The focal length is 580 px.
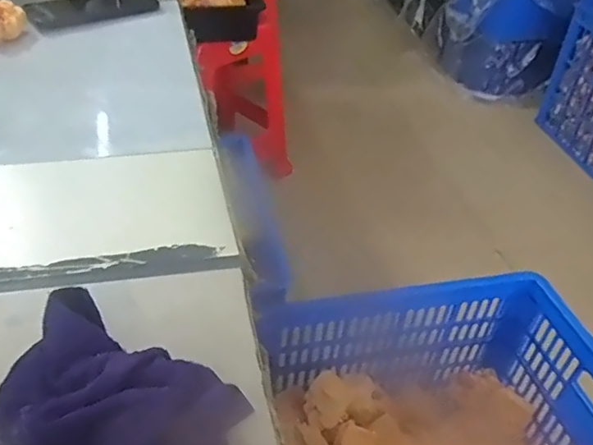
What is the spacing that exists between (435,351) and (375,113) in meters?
1.386

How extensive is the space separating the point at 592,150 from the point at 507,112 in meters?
0.298

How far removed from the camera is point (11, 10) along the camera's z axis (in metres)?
0.685

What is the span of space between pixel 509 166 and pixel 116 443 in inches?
72.60

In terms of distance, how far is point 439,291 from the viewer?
94.9 cm

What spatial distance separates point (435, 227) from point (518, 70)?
0.739 metres

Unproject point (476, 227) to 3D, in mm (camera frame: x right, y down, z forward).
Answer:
(554, 16, 1841)

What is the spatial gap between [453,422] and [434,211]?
98.4 cm

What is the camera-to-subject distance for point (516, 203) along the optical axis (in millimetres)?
1851

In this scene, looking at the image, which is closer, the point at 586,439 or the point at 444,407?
the point at 586,439

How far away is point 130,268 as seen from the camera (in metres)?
0.401

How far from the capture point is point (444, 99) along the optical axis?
7.150 ft

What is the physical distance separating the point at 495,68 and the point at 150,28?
1.742 metres

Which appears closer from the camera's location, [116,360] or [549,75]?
[116,360]

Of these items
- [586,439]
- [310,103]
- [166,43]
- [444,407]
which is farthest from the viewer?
[310,103]

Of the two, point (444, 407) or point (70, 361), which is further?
point (444, 407)

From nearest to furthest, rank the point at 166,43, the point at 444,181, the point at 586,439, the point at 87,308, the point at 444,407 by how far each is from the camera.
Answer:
the point at 87,308 → the point at 166,43 → the point at 586,439 → the point at 444,407 → the point at 444,181

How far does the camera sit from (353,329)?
3.123 feet

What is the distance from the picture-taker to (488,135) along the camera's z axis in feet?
6.540

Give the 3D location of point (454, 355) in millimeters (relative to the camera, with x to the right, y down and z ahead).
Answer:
(290, 246, 1078)

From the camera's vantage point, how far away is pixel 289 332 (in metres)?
0.917

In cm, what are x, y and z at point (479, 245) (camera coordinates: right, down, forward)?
(55.6, 7.1, 181.4)

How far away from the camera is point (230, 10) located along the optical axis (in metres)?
1.441
